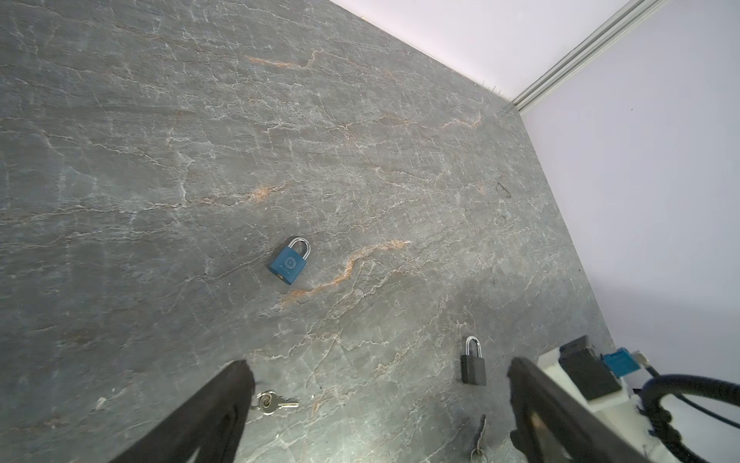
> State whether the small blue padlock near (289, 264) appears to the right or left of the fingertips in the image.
left
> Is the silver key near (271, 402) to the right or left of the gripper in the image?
left
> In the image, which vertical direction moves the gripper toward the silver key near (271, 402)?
down
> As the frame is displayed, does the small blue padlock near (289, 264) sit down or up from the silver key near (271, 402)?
up
